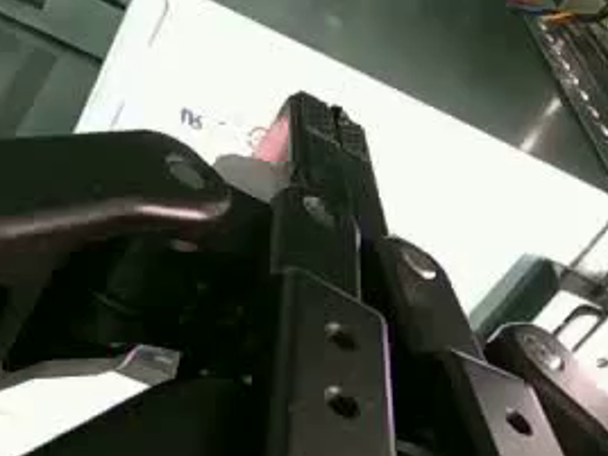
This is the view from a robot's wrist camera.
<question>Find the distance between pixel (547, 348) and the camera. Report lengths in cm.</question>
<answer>About 12.4 cm from the camera.</answer>
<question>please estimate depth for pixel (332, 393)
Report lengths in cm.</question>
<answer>It's about 8.5 cm away.</answer>
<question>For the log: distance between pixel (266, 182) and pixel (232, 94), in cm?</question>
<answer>It comes to 8.0 cm.</answer>
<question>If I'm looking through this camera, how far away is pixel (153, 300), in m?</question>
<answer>0.110 m.</answer>
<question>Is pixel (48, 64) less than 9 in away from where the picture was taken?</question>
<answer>No</answer>
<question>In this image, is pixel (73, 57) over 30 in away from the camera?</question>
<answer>No</answer>
